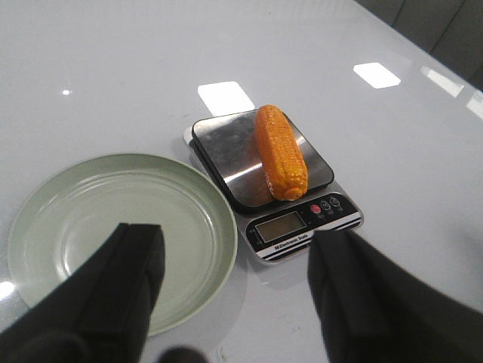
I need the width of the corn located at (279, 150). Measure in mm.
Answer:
41 mm
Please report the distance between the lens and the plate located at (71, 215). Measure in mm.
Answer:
361 mm
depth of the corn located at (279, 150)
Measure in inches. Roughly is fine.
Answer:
15 in
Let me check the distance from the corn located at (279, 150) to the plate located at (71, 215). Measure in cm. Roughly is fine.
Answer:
22 cm
